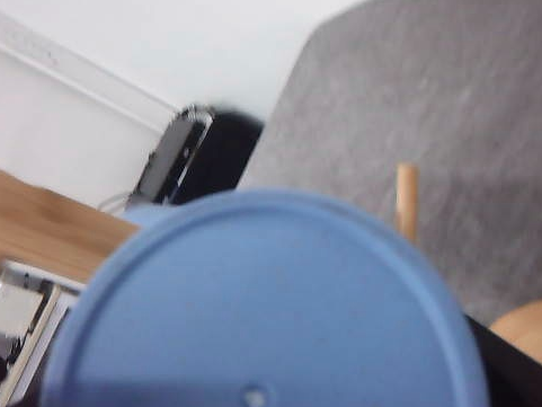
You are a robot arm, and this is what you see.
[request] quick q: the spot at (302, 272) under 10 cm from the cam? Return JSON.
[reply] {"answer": true}
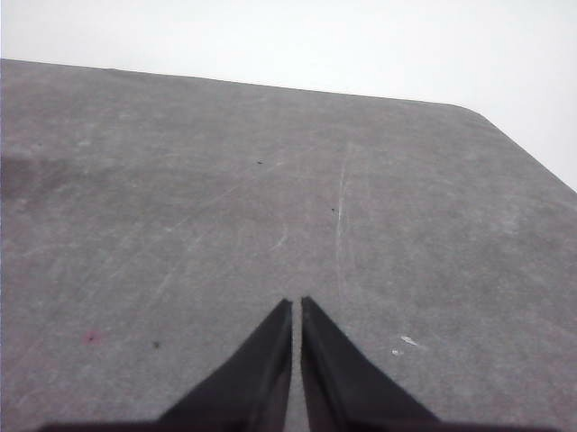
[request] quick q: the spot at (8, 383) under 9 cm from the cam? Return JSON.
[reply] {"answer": false}
